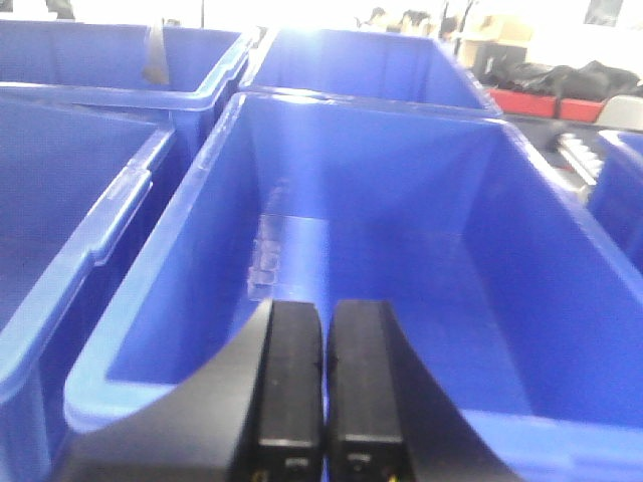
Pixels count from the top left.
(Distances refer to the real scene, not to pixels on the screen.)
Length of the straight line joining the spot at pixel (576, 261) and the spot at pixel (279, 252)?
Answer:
0.325m.
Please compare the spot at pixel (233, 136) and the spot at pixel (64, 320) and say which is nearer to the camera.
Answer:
The spot at pixel (64, 320).
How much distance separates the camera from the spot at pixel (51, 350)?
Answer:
0.293m.
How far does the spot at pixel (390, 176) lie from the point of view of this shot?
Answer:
0.654m.
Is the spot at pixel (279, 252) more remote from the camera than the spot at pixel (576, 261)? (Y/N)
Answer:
Y.
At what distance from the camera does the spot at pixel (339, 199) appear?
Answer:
0.672m.
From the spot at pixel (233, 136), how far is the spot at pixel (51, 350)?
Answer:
0.299m.
